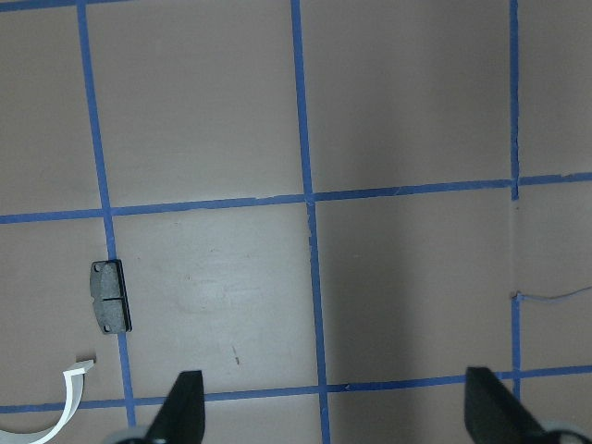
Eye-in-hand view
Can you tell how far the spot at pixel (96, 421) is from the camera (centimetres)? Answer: Roughly 53.4 cm
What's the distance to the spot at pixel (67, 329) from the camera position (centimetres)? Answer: Roughly 51.9 cm
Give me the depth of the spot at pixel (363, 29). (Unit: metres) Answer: Roughly 0.480 m
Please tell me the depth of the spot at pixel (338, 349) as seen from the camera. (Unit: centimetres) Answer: Roughly 52.5 cm
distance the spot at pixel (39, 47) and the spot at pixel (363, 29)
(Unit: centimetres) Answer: Roughly 36.5 cm
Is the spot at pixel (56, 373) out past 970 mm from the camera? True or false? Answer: False
